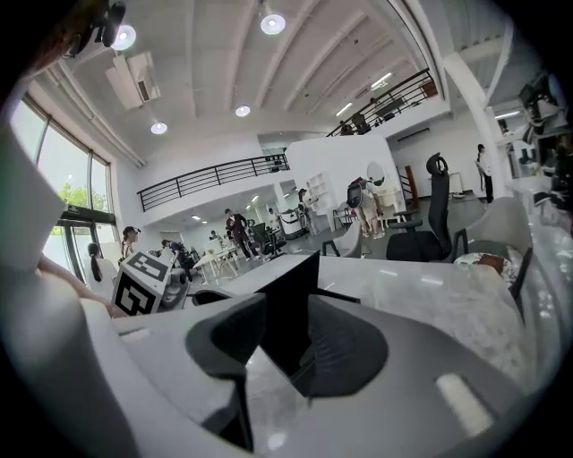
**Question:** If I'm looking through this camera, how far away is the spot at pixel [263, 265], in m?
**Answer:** Around 0.970 m

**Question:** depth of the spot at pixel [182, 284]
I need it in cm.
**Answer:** Around 16.9 cm

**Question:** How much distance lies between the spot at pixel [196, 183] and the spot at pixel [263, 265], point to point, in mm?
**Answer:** Around 5014 mm

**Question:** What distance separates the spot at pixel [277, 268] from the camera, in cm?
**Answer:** Around 82.4 cm

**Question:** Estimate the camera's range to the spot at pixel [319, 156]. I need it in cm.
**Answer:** Around 416.6 cm

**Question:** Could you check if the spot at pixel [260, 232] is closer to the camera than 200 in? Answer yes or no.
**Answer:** Yes

